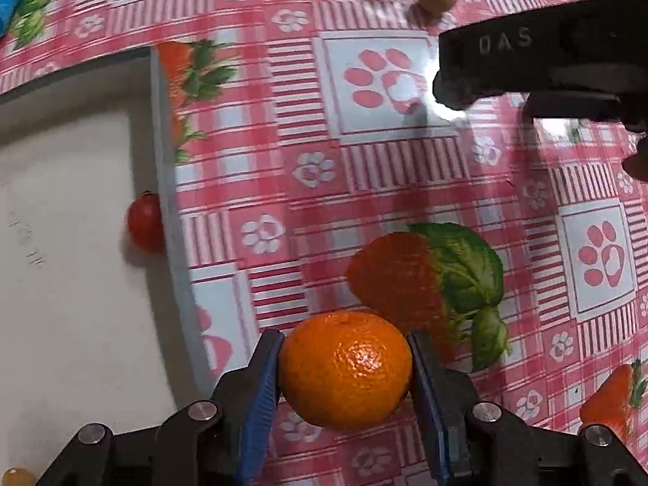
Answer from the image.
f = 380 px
**Question:** Is the small red tomato at pixel (145, 222) more or less of a hazard to an arm working on the left side of the view than to one on the right?
**Answer:** More.

**Question:** If the small red tomato at pixel (145, 222) were in the middle of the frame, which direction, left or right, would the camera turn to put the orange at pixel (343, 372) there instead?
**Answer:** Right.

